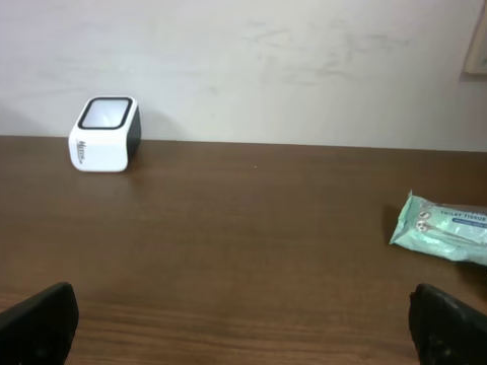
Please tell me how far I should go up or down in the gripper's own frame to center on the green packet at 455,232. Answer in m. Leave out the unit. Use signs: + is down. 0.120
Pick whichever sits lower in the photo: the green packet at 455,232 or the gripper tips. the gripper tips
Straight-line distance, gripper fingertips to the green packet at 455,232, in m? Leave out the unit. 0.337
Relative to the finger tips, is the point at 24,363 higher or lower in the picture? lower
